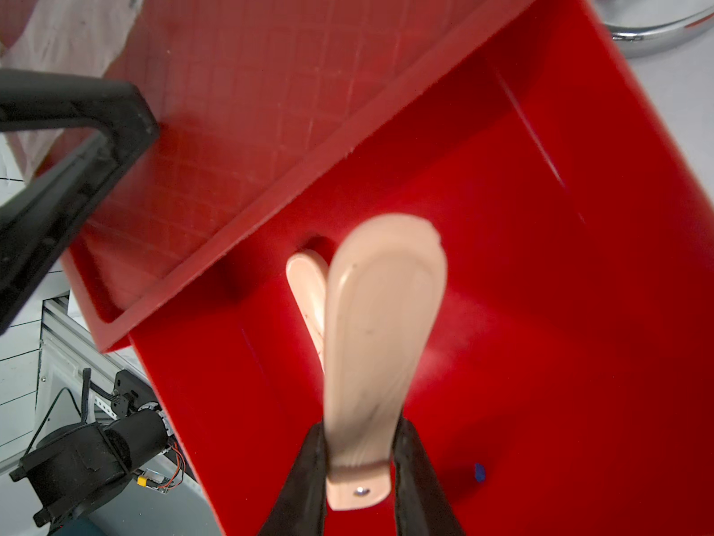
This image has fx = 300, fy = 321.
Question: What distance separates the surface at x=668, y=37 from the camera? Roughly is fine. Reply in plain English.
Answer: The surface at x=668, y=37 is at a depth of 205 mm.

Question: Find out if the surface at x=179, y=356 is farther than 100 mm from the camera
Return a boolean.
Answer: True

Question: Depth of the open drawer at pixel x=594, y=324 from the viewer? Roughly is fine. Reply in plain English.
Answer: The z-distance from the camera to the open drawer at pixel x=594, y=324 is 115 mm.

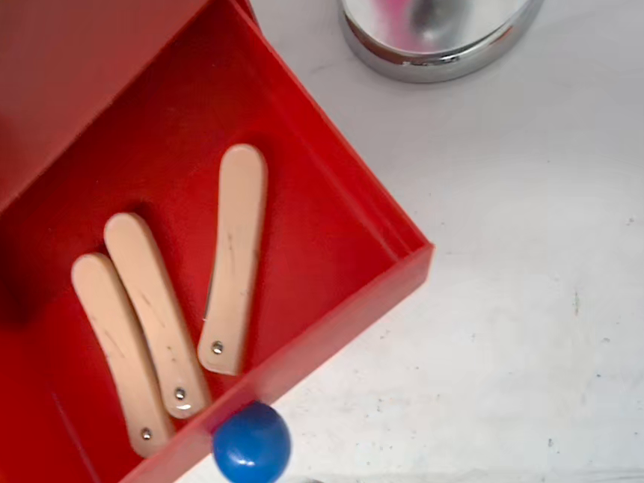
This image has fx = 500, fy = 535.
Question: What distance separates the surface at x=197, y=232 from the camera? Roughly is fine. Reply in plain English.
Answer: The surface at x=197, y=232 is at a depth of 242 mm.

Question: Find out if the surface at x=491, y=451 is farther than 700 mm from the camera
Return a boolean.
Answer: False

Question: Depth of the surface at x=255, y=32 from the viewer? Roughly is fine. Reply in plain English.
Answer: The z-distance from the camera to the surface at x=255, y=32 is 188 mm.

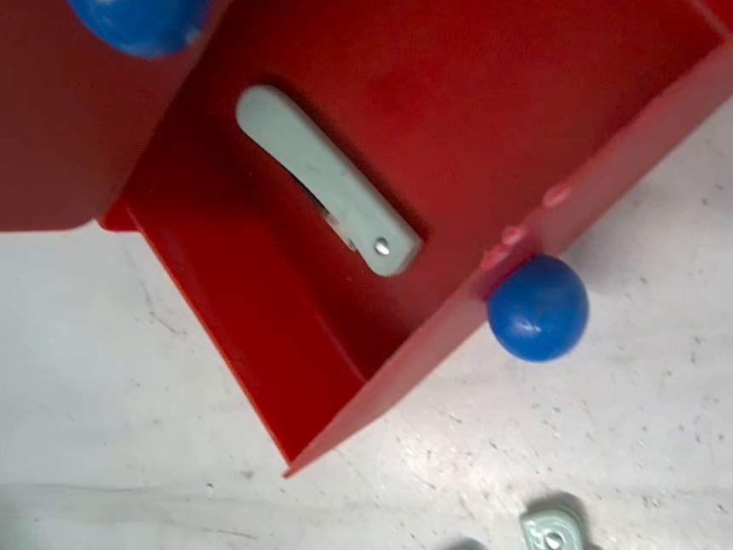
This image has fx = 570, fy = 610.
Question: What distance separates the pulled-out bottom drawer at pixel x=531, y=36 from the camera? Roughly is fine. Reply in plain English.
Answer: The pulled-out bottom drawer at pixel x=531, y=36 is at a depth of 199 mm.

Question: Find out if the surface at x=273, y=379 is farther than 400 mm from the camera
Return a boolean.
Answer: False

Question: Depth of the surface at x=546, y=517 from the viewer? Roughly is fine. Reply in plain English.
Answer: The z-distance from the camera to the surface at x=546, y=517 is 197 mm.

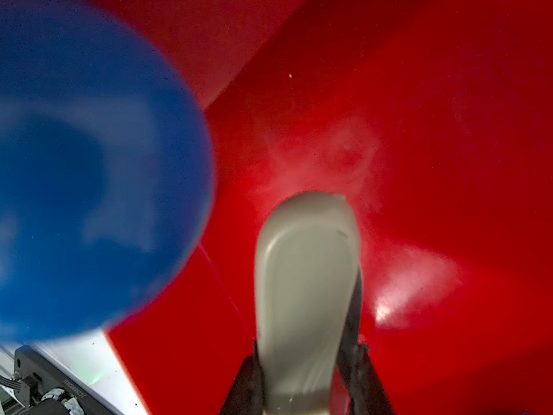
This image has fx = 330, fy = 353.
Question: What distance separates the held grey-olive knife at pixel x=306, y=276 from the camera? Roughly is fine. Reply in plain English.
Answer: The held grey-olive knife at pixel x=306, y=276 is at a depth of 72 mm.

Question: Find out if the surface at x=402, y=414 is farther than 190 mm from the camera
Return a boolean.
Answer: False

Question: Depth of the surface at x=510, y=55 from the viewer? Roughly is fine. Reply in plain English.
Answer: The z-distance from the camera to the surface at x=510, y=55 is 99 mm.

